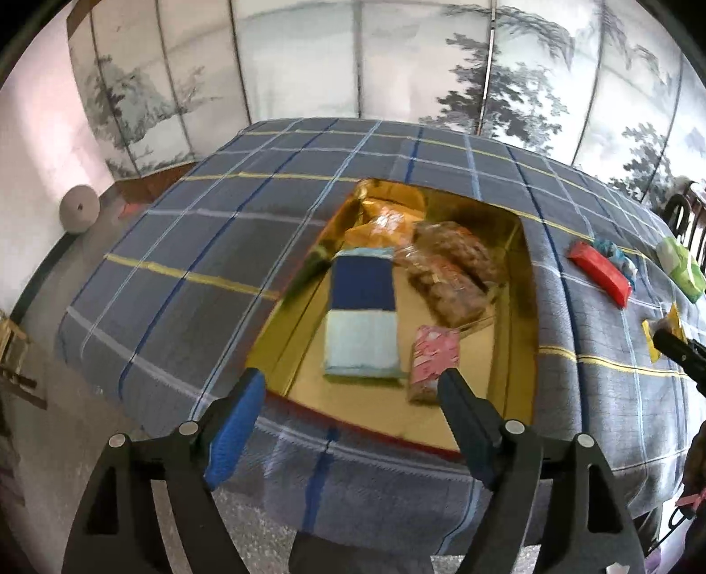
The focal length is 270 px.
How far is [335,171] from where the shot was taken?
1.300 ft

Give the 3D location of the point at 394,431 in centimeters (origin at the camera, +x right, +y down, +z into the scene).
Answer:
(2.8, 9.8, 16.7)

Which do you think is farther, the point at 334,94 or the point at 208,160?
the point at 334,94

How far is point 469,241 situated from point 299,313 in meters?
0.167

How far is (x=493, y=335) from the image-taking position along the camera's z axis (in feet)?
0.691

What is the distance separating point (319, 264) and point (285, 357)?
0.087 meters

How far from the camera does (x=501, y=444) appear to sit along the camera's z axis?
0.061m

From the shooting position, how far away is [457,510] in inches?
4.89

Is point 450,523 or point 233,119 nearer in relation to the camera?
point 450,523

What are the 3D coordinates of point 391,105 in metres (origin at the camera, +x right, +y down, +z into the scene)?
(0.157, -0.740, 0.929)

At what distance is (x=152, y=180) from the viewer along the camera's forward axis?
1380 millimetres

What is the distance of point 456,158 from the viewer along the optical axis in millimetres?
438

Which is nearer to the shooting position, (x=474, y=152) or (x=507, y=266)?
(x=507, y=266)

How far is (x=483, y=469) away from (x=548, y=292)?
0.247 m

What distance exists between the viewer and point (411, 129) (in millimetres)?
539

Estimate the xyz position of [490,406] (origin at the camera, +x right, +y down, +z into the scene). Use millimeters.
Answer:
(46, 39, 76)

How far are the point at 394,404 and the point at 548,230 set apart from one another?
31.7 cm

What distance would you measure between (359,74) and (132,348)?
1.141 metres

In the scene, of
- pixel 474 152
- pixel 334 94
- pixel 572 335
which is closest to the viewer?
pixel 572 335

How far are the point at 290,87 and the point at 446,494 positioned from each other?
129.2 cm

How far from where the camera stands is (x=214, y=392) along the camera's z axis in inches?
7.18

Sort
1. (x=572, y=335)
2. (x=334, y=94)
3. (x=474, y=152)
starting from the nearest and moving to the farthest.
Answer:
(x=572, y=335)
(x=474, y=152)
(x=334, y=94)

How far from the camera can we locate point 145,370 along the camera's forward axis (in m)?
0.191
